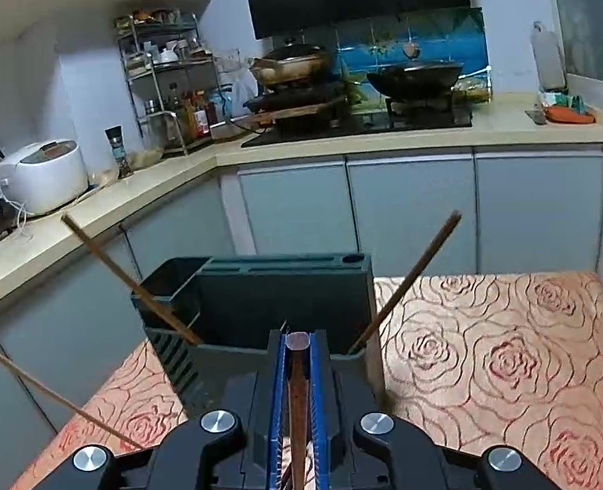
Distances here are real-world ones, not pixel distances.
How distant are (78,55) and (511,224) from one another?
1502 millimetres

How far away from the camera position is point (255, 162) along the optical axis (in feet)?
4.126

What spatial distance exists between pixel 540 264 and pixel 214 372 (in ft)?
3.429

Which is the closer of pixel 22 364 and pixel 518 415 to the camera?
pixel 518 415

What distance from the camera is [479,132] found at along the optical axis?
0.972 meters

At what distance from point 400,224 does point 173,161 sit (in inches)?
31.22

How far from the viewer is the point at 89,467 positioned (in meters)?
0.062

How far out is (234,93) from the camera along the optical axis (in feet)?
5.460

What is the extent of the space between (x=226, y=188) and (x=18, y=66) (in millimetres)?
962

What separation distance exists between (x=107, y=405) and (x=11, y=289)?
40.5 cm

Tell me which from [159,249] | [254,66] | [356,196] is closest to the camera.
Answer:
[159,249]

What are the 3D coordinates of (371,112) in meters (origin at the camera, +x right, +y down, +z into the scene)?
(0.258, -0.487, 1.437)

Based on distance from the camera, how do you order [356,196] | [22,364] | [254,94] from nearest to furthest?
[22,364] < [356,196] < [254,94]

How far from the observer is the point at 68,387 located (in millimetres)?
774

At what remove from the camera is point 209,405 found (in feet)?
1.263

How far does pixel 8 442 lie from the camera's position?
606mm

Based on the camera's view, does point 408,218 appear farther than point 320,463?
Yes

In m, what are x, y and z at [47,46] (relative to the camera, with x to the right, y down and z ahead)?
(-0.869, -0.680, 1.083)

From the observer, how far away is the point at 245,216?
53.52 inches

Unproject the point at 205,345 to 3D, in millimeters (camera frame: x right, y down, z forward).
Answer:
(-84, 88, 344)

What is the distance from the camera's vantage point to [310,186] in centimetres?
121.8

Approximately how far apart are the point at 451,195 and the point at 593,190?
0.415 m

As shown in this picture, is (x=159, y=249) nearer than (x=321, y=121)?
Yes
